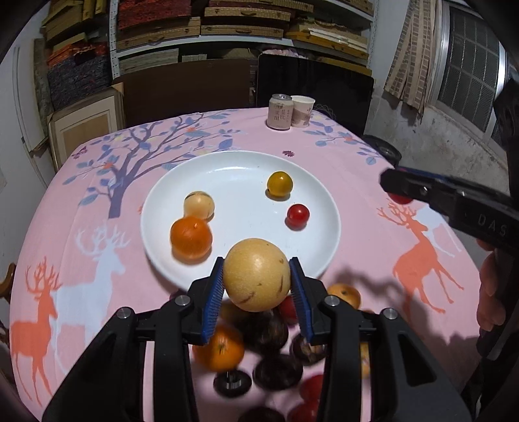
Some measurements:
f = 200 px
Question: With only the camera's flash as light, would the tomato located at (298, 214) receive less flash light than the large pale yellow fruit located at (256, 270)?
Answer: yes

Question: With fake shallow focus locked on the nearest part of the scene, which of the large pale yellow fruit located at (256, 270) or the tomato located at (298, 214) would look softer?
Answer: the tomato

